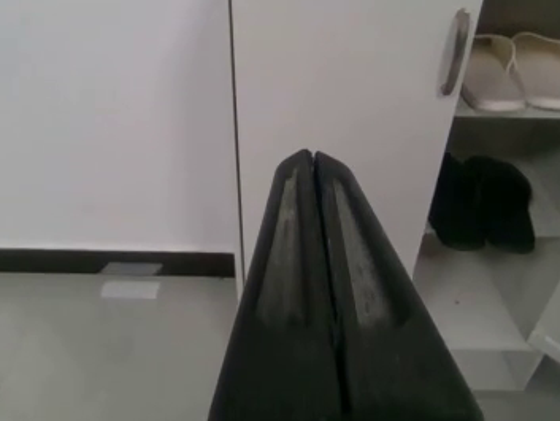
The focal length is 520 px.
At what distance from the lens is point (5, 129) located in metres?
0.765

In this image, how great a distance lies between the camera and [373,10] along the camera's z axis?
454 millimetres

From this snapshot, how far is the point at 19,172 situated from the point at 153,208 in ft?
0.724

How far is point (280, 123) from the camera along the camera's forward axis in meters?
0.521

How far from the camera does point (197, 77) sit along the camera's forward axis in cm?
70.9

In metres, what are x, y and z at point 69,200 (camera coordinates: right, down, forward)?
(-0.359, -0.016, 0.878)

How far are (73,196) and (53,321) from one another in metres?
0.235

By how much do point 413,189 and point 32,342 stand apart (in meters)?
0.698

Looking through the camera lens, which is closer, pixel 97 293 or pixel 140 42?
pixel 140 42

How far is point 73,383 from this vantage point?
2.767 ft

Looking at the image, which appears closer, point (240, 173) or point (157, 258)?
point (240, 173)

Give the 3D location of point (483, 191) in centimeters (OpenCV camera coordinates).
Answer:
(28.3, -2.7, 72.5)

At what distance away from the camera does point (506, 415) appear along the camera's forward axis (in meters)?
0.848

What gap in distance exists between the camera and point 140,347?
0.895 metres

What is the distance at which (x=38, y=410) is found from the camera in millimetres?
810

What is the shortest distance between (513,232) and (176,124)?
492 mm

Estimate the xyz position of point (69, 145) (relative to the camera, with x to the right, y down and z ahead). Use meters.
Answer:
(-0.325, -0.100, 0.791)

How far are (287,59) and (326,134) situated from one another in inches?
3.61

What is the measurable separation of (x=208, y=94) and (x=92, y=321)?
1.553 ft

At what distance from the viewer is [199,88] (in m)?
0.722

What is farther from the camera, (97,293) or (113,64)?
(97,293)
